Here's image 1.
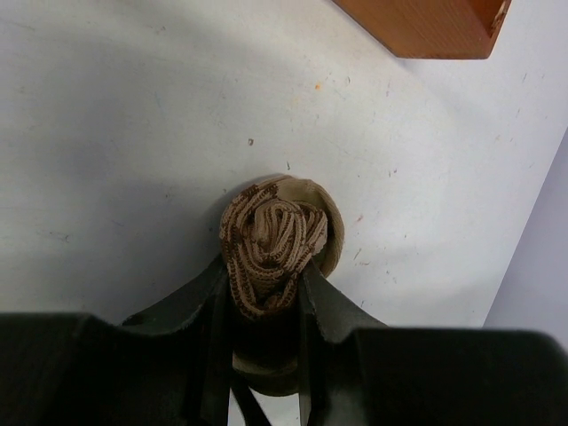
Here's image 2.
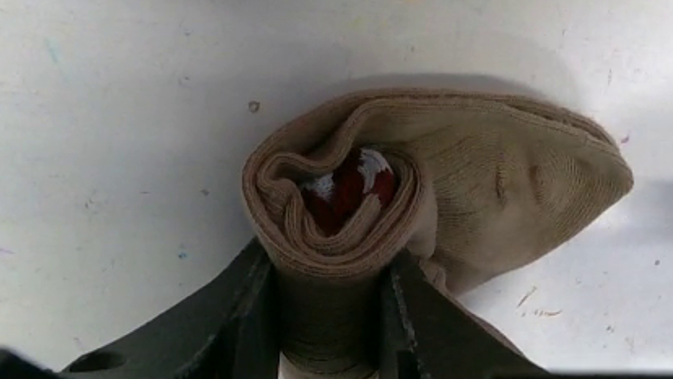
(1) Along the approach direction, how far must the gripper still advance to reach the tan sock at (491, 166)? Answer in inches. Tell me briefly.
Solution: 1.1 in along the approach axis.
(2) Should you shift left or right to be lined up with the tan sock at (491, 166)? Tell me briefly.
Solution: Easy: right.
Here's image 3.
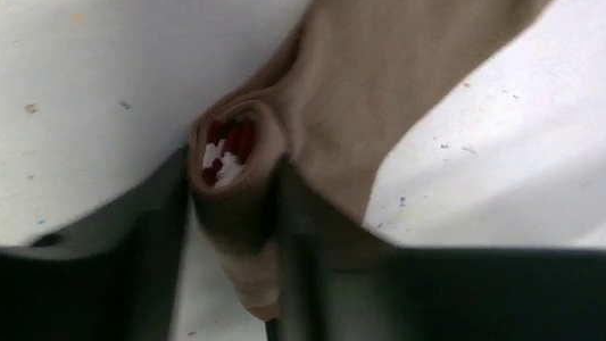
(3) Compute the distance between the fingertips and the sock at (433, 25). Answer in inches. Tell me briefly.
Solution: About 3.6 in.
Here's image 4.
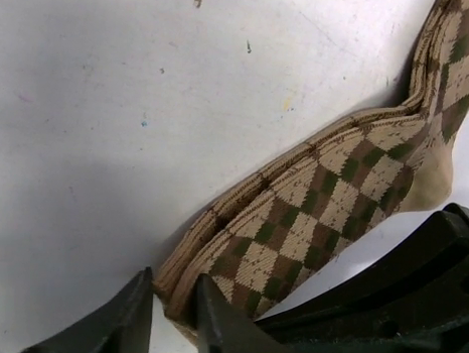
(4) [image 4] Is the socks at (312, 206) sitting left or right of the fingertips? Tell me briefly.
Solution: Confirmed: right.
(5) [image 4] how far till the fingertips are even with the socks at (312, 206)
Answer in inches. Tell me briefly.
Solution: Estimated 1.7 in.
